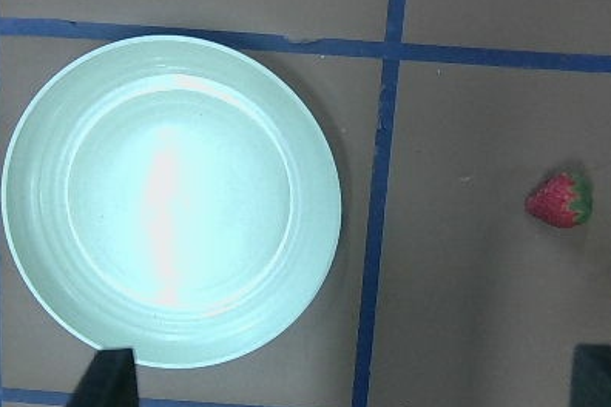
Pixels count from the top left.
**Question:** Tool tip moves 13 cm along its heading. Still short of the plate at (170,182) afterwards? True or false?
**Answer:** true

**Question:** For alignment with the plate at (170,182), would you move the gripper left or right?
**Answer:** left

